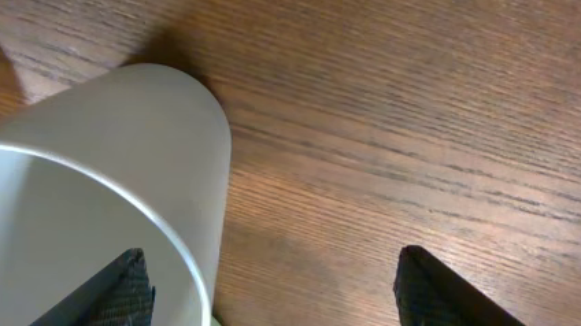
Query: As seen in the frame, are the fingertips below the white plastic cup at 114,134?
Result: yes
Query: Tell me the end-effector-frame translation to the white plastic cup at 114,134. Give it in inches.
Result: 1.4 inches to the left, then 0.9 inches up, then 0.7 inches forward
